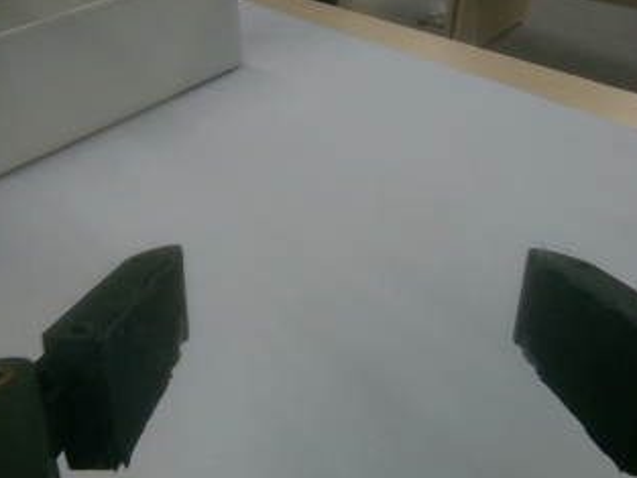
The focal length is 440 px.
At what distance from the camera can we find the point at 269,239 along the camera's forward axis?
0.28 m

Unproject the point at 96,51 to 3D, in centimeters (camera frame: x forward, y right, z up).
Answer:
(33.4, -17.0, 14.3)

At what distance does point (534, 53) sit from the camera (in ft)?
6.14

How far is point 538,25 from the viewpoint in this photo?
206.6 centimetres

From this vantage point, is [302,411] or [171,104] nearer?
[302,411]

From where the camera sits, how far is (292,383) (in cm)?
21.0

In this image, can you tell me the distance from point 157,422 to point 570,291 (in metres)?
0.19

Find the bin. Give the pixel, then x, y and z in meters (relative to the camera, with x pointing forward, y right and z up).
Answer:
(72, 66), at (0.327, -0.185, 0.130)

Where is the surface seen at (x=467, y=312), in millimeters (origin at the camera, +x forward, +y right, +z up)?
(231, 77, -38)

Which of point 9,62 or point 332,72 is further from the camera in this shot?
point 332,72

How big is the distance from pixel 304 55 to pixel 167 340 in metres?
0.42

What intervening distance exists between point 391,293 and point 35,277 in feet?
0.70

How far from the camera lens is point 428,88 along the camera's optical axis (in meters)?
0.39

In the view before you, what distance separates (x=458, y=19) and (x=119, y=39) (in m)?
1.70

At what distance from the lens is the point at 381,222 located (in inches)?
11.02

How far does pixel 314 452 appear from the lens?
0.19m

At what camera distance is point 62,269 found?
26.9 centimetres

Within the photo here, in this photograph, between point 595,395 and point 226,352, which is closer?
point 595,395
